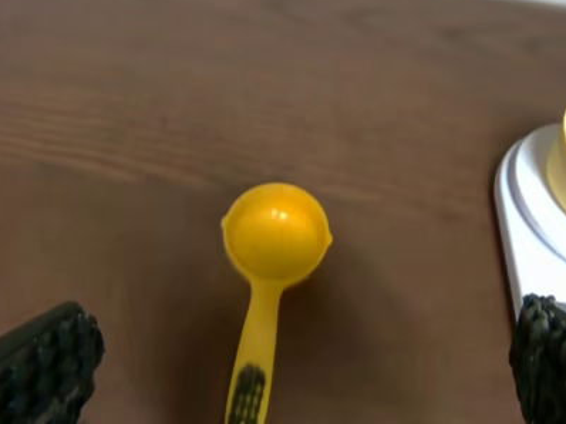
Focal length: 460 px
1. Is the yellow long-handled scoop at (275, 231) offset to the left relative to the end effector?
yes
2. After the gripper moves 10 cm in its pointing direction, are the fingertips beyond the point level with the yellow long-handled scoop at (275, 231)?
no
